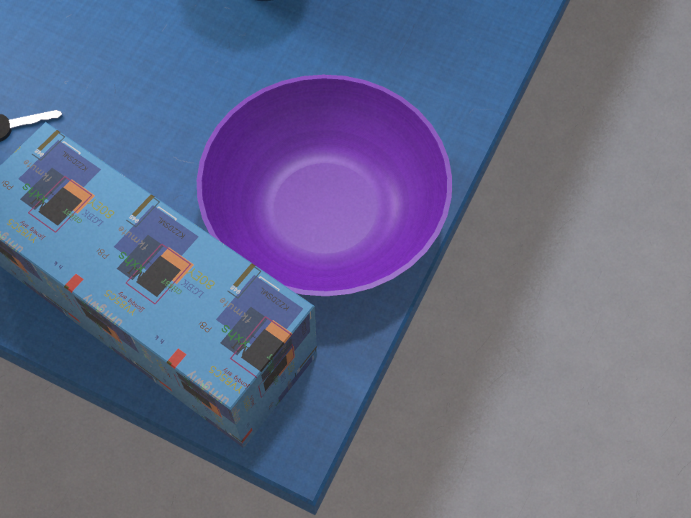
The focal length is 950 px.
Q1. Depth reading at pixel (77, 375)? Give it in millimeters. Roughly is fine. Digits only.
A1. 556

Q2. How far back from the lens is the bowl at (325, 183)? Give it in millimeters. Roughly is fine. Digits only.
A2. 609

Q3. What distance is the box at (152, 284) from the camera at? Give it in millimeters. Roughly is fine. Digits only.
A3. 498

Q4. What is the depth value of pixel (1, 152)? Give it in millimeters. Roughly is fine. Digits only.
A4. 621

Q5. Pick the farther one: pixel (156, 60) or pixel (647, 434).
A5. pixel (647, 434)

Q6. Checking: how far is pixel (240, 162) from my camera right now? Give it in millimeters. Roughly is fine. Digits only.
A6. 599

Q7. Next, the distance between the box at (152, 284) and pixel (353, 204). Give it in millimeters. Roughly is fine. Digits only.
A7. 156

